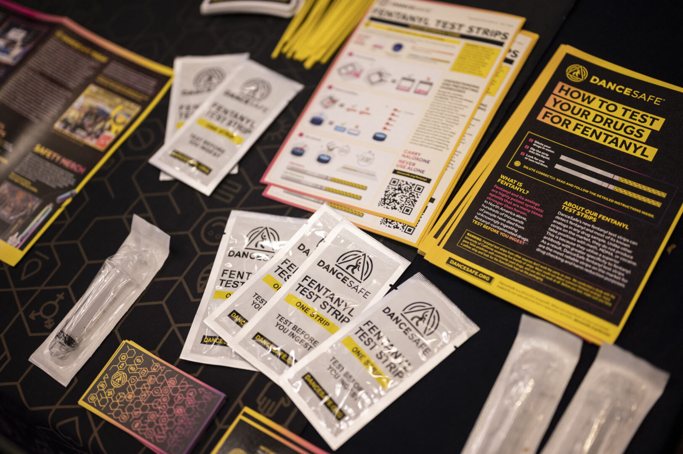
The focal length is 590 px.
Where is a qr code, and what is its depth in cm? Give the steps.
Pixel: (401, 196)
Edges: (378, 203), (424, 188)
Span in pixels = √((424 − 378)² + (203 − 188)²) = 48 px
True span ≈ 4.0 cm
Distance = focal length × true span / span in pixels = 590 × 4.0 / 48 = 49.2 cm
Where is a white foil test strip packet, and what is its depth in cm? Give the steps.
Pixel: (376, 359)
Edges: (304, 413), (450, 300)
Span in pixels = √((450 − 304)² + (413 − 300)²) = 185 px
True span ≈ 13.8 cm
Distance = focal length × true span / span in pixels = 590 × 13.8 / 185 = 44.0 cm
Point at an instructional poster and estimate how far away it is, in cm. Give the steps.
Pixel: (451, 169)
Edges: (353, 223), (538, 38)
Span in pixels = √((538 − 353)² + (223 − 38)²) = 262 px
True span ≈ 22.2 cm
Distance = focal length × true span / span in pixels = 590 × 22.2 / 262 = 50.0 cm
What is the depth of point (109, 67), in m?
0.613
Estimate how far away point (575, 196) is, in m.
0.464
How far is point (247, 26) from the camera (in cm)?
62.2
